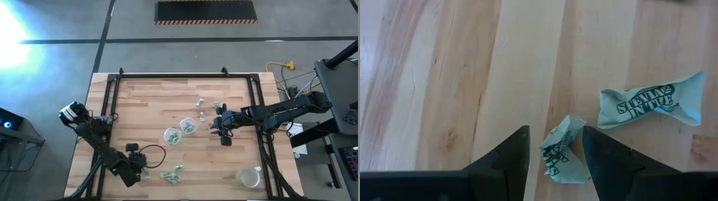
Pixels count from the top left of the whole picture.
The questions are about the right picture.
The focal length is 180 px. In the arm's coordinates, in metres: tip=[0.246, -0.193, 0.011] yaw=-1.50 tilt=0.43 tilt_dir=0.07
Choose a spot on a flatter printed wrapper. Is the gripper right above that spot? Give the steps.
Flatter printed wrapper: at (651, 103)
Spot straight below the gripper: (557, 133)
Error right in the image ~ 0.052 m
Error up in the image ~ 0.017 m
Image right, in the arm's axes = (cos(yaw), sin(yaw)) = (cos(-1.50), sin(-1.50)) = (0.071, -0.997)
Image up, in the arm's axes = (-sin(yaw), cos(yaw)) = (0.997, 0.071)
Move = error right * image right + error up * image up = 0.052 * (0.071, -0.997) + 0.017 * (0.997, 0.071) = (0.021, -0.051) m
Goal = tip + move = (0.246, -0.193) + (0.021, -0.051) = (0.267, -0.244) m
Distance to move = sqrt(0.021**2 + (-0.051)**2) = 0.055 m
Lined up (within 0.02 m)? 0.055 >= 0.02, so no
